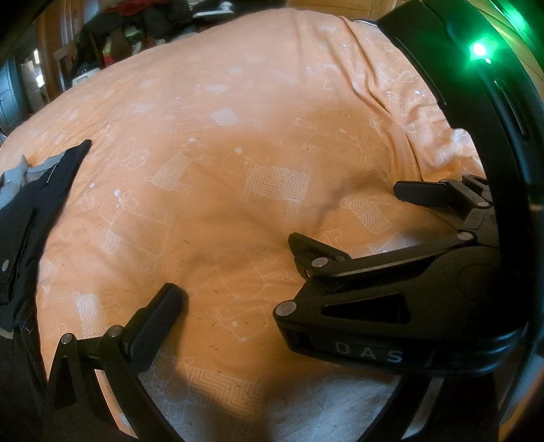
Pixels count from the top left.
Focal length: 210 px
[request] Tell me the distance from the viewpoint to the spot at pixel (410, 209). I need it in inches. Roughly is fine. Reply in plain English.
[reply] The estimated depth of the spot at pixel (410, 209) from the camera is 5 inches.
